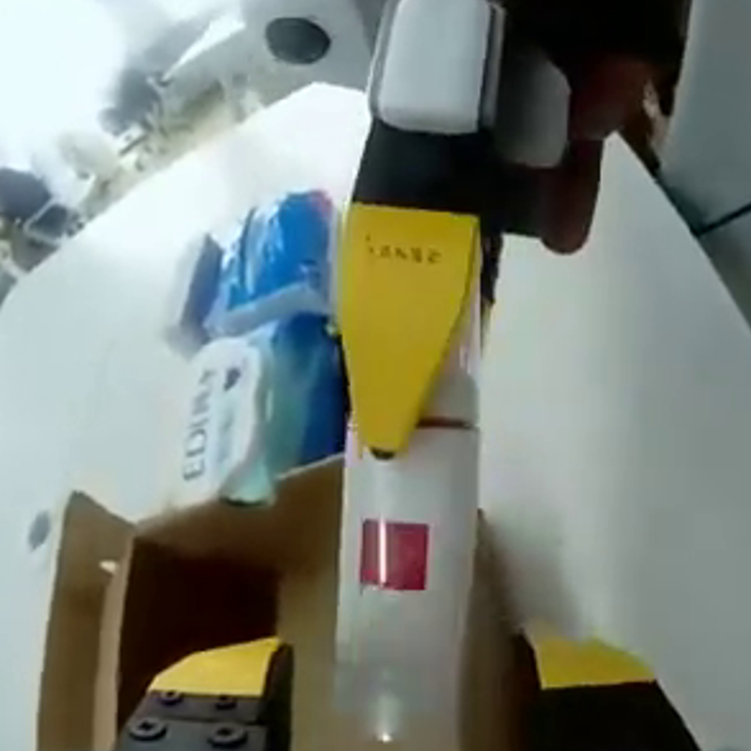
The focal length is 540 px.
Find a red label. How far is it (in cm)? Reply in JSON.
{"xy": [394, 547], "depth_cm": 11.1}
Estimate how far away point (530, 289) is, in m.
0.330
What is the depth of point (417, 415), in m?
0.100
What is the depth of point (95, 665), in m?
0.309
